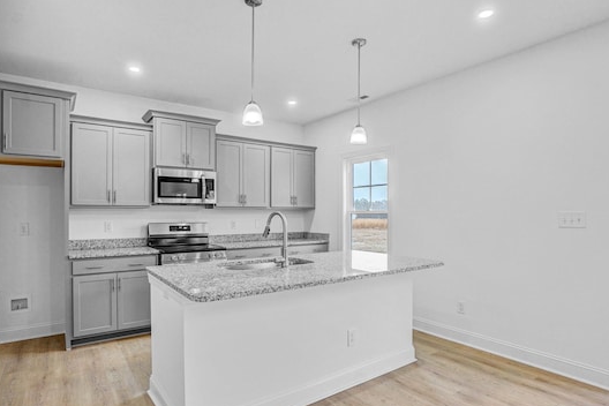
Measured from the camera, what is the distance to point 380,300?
2855 millimetres

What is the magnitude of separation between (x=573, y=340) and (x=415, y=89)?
2.71 m

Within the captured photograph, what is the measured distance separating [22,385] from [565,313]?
4119 millimetres

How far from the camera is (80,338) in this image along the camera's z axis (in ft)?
11.0

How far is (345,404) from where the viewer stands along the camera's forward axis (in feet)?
7.92

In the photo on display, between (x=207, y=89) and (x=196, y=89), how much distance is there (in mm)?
115

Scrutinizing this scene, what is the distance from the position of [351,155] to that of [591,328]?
119 inches

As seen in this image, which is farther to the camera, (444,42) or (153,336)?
(444,42)

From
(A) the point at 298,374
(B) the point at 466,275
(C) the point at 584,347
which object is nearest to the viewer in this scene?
(A) the point at 298,374

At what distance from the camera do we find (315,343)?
2458 millimetres

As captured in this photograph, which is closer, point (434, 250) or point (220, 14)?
point (220, 14)

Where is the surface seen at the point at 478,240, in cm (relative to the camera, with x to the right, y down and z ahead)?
(161, 35, 350)

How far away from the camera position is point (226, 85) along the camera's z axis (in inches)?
157

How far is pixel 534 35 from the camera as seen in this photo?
2.93 m

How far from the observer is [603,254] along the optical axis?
275cm

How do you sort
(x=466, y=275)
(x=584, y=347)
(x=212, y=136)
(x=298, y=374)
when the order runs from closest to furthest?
(x=298, y=374)
(x=584, y=347)
(x=466, y=275)
(x=212, y=136)

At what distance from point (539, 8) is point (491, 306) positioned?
93.9 inches

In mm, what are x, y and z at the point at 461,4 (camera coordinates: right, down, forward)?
(1035, -1314, 2495)

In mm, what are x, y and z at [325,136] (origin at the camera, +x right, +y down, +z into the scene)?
(300, -962, 5370)

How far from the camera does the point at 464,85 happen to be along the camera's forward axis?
3.62m

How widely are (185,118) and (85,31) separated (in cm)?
151

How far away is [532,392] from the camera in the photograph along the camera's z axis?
2635mm
